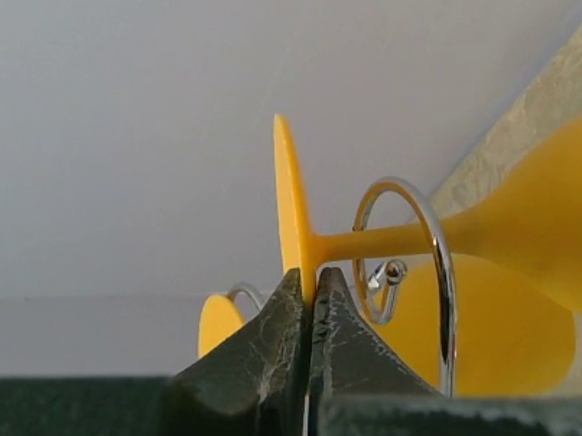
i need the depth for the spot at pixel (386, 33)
43.6 cm

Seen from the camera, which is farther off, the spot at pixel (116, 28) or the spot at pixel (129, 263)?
the spot at pixel (129, 263)

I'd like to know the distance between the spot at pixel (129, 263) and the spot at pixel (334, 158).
23.2 cm

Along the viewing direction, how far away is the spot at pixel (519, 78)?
50.6 cm

